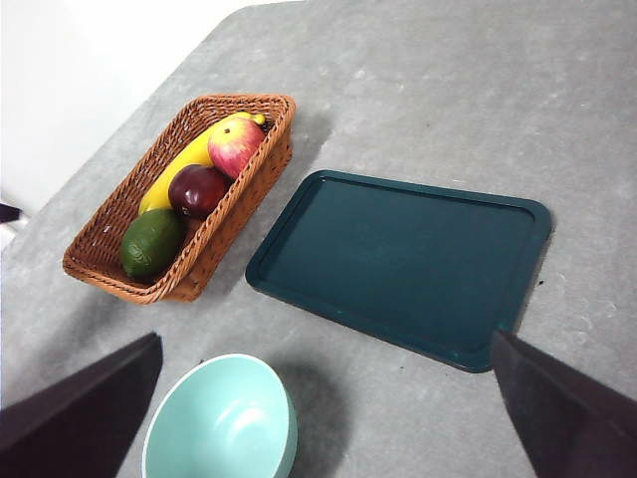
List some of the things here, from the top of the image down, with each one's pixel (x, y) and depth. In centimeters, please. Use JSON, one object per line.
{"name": "red apple", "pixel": [231, 146], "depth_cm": 52.4}
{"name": "red apple", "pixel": [196, 190], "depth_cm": 50.9}
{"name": "yellow banana", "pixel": [156, 197], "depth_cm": 54.9}
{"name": "green avocado", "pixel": [151, 242], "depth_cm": 48.8}
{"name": "brown wicker basket", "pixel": [92, 257], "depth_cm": 54.1}
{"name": "dark green tray", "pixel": [433, 272], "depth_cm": 39.5}
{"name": "light green bowl", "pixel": [230, 415], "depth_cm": 38.5}

